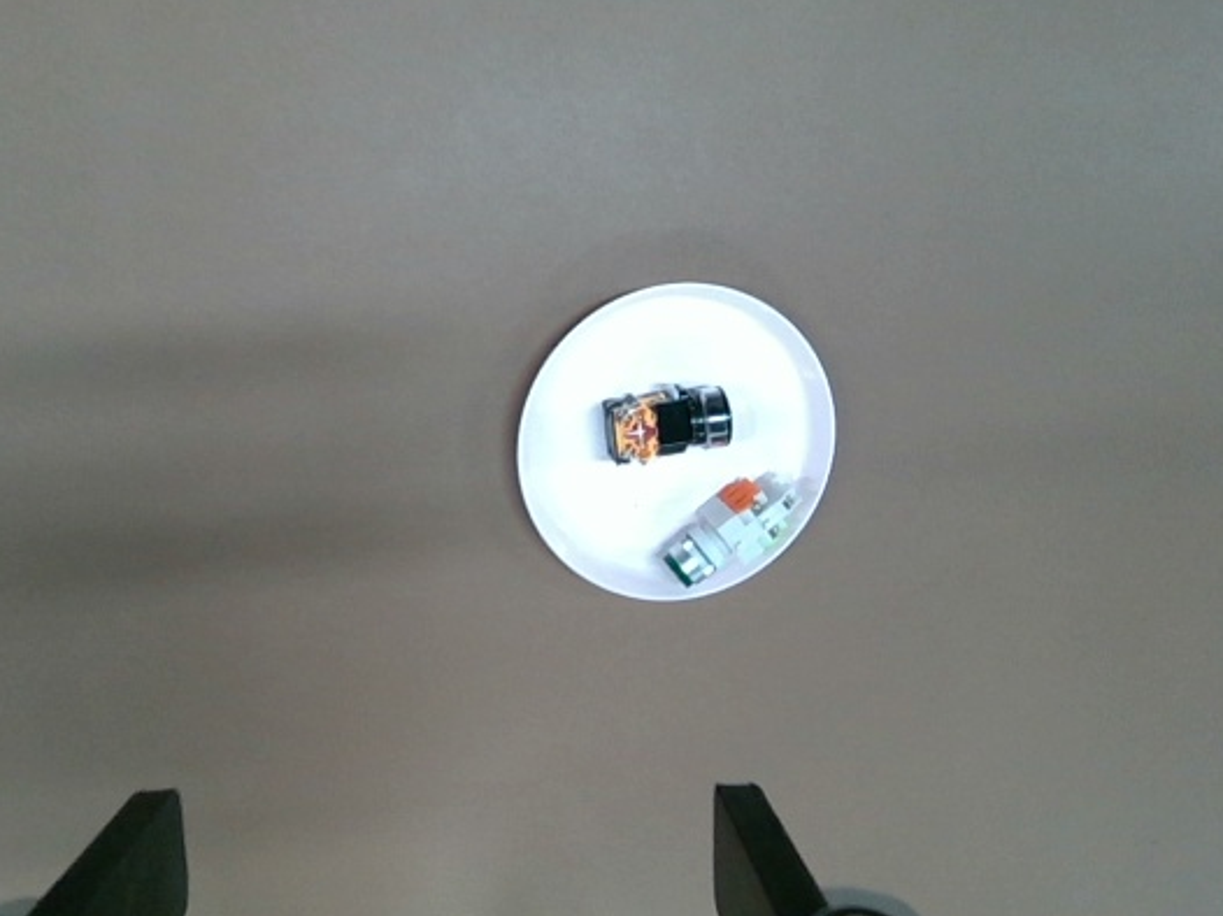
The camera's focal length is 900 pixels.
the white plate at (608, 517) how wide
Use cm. 18.4 cm
